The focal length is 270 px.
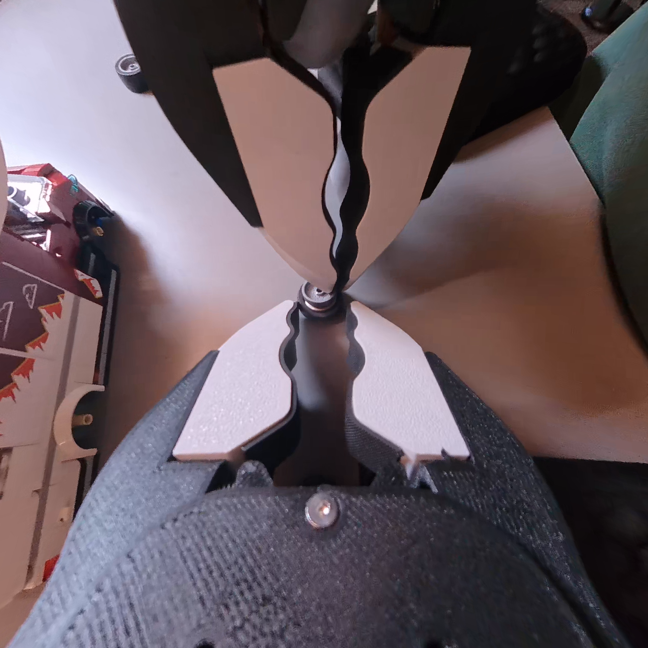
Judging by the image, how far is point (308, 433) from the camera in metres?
0.132

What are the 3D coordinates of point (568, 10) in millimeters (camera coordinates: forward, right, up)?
(1418, 1277, 1632)

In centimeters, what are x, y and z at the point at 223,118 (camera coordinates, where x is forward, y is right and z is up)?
(6.6, -2.4, 5.0)

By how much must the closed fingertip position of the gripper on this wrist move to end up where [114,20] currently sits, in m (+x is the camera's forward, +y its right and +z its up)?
(0.087, -0.178, 0.249)

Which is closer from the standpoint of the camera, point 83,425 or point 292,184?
point 292,184

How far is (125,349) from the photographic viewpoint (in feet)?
0.478

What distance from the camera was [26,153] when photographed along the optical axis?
18.8 cm

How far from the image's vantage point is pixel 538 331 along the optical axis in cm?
14.6

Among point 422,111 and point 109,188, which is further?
point 109,188

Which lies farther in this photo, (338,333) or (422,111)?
(338,333)

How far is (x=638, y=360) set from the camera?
14.0 centimetres

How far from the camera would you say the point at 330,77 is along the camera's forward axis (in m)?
0.112

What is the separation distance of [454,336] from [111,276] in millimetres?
191

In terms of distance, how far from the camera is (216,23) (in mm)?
54

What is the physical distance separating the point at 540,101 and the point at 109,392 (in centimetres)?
32.4

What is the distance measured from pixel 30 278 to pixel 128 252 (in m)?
0.061

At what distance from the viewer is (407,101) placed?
0.072 metres

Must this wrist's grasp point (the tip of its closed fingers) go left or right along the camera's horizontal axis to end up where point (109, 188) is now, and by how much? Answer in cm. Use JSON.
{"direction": "left", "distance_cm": 14.0}

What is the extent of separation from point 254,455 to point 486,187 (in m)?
0.202

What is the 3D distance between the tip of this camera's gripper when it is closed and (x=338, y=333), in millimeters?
17

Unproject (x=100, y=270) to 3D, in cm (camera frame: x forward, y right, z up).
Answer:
(14.9, -12.2, 2.9)

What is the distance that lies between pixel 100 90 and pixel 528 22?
280mm

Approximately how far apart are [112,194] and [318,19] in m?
0.173

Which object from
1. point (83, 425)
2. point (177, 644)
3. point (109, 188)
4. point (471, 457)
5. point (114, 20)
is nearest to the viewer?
point (177, 644)

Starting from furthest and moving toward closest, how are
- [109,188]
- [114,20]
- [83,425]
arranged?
[114,20] > [109,188] > [83,425]

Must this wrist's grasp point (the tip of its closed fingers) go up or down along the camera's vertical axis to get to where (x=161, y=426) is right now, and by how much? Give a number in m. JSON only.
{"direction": "down", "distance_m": 0.035}

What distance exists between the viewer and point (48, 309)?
11.3 centimetres
